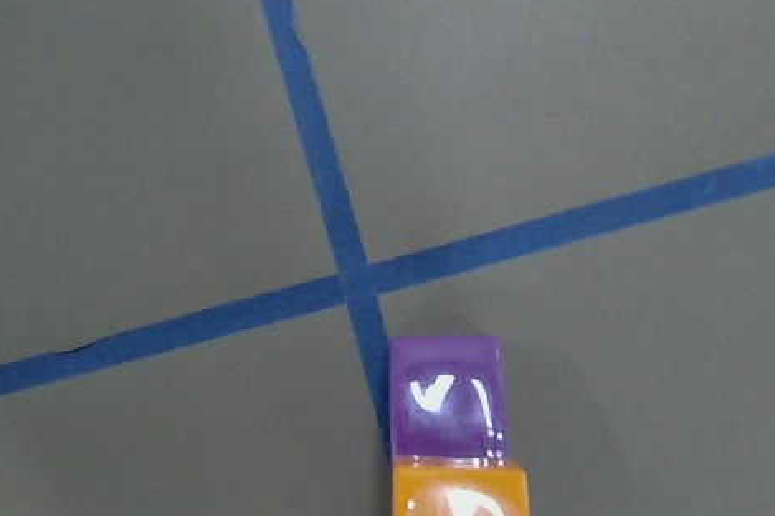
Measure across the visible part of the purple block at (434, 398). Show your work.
True size ≈ 3.0 cm
Edge pixels: (390, 398), (503, 398)
Apparent size = 503 - 390 = 113 px
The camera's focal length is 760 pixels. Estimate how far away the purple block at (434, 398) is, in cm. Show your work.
Distance from the camera = focal length * true size / apparent size = 760 * 3.0 / 113 = 20.2 cm
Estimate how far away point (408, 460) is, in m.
0.202
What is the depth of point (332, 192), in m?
0.244
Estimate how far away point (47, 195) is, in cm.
25.6
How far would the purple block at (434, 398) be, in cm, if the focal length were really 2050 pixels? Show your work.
Distance from the camera = focal length * true size / apparent size = 2050 * 3.0 / 113 = 54.4 cm
